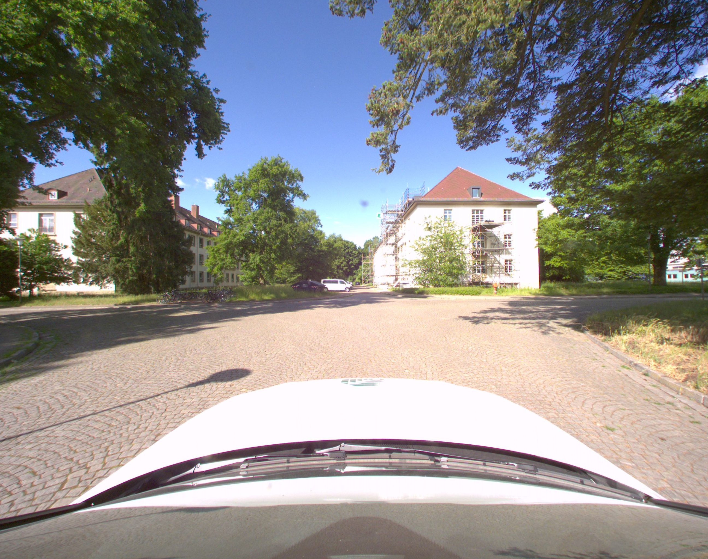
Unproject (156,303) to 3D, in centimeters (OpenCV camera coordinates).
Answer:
(-1655, 203, 2163)

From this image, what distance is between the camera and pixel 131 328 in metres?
10.0

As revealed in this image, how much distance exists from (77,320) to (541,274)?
54.5 m

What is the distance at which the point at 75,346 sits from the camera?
7.40 meters

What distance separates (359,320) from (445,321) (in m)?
3.33

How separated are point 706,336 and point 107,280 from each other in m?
40.6

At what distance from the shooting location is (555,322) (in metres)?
9.96

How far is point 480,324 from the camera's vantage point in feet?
30.4

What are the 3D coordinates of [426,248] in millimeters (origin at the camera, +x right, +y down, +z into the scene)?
(7457, -3229, 29284)

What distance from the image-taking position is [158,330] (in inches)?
373

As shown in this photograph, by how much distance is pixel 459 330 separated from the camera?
319 inches

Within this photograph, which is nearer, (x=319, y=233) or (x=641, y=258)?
(x=641, y=258)

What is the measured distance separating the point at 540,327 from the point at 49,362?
13.0 meters

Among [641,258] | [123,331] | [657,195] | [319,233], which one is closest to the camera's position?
[657,195]

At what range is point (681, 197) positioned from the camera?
4848 millimetres

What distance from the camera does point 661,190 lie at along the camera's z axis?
194 inches

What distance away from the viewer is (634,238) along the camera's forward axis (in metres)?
23.5

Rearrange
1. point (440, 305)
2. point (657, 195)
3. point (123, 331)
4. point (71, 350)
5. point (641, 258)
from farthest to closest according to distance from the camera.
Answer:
point (641, 258)
point (440, 305)
point (123, 331)
point (71, 350)
point (657, 195)

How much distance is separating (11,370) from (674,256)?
40.5m

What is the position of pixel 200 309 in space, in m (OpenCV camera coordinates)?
(-9.81, 1.94, 16.36)

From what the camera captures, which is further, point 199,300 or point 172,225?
point 172,225

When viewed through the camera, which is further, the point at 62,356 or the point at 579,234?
the point at 579,234

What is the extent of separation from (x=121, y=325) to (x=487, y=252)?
123 ft
